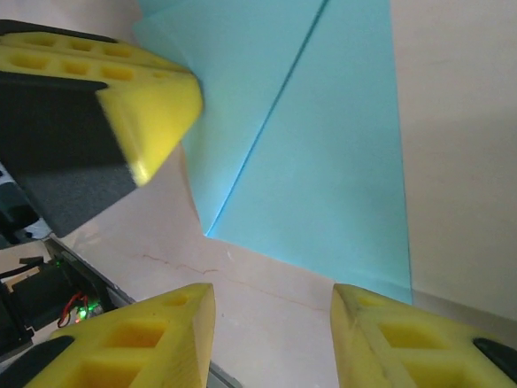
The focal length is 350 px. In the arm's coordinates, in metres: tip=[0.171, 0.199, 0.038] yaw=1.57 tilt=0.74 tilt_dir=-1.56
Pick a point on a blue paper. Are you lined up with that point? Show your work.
Blue paper: pixel (316, 204)
Spot straight below the gripper: (334, 247)
Error right in the image ≈ -0.008 m
Error up in the image ≈ 0.014 m
Image right, in the arm's axes = (cos(yaw), sin(yaw)) = (cos(1.57), sin(1.57)) = (0.001, 1.000)
Image up, in the arm's axes = (-sin(yaw), cos(yaw)) = (-1.000, 0.001)
Move = error right * image right + error up * image up = -0.008 * (0.001, 1.000) + 0.014 * (-1.000, 0.001) = (-0.014, -0.008) m
Goal = tip + move = (0.171, 0.199) + (-0.014, -0.008) = (0.157, 0.191) m
Distance to move = sqrt((-0.014)^2 + (-0.008)^2) = 0.016 m
Lined up (within 0.02 m)? 0.016 < 0.02, so yes
